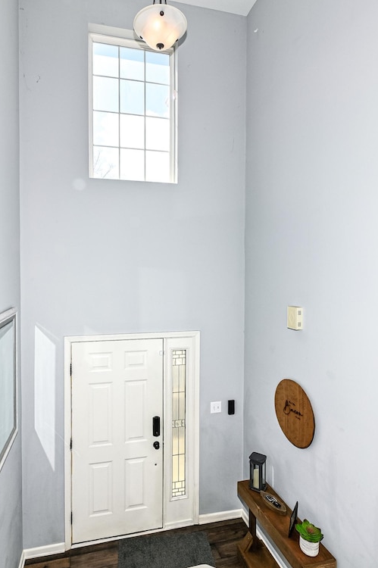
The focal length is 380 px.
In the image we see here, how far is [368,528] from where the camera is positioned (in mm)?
2186

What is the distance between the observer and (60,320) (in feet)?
11.4

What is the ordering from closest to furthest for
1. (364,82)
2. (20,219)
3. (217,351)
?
1. (364,82)
2. (20,219)
3. (217,351)

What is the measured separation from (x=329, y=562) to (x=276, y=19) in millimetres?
4148

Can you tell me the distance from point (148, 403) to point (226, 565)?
4.94 feet

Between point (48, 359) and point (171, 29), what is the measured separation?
9.11 ft

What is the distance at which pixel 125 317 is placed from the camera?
12.0ft

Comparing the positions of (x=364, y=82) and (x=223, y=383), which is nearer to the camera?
(x=364, y=82)

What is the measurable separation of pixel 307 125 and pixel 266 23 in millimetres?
1392

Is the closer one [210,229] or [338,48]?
[338,48]

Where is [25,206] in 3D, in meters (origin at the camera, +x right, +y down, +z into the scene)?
(-1.45, -0.69, 3.37)

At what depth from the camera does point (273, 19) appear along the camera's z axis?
3.33 meters

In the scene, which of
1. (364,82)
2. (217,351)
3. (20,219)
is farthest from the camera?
(217,351)

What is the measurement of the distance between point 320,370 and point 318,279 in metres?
0.64

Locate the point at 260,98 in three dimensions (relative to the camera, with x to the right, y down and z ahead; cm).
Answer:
(69, -177, 360)

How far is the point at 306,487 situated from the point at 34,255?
9.54ft

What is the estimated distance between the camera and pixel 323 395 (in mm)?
2640

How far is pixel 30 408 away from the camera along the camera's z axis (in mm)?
3434

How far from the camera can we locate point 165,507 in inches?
149

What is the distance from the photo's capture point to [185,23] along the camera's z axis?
2324 mm

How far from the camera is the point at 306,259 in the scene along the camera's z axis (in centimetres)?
284

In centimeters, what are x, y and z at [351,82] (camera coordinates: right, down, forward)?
(100, -125, 233)
